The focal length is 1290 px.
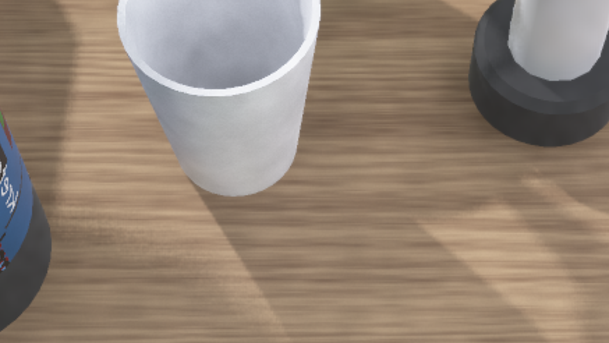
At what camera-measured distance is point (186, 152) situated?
531mm

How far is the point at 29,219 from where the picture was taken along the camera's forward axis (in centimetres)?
51.2

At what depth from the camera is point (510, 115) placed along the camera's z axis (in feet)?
1.82

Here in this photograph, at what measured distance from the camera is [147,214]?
1.832 feet

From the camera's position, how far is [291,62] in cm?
47.6

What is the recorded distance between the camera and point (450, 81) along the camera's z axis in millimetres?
588

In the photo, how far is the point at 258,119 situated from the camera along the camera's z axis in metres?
0.49

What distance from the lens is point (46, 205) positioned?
0.56 m

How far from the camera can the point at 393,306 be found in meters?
0.54
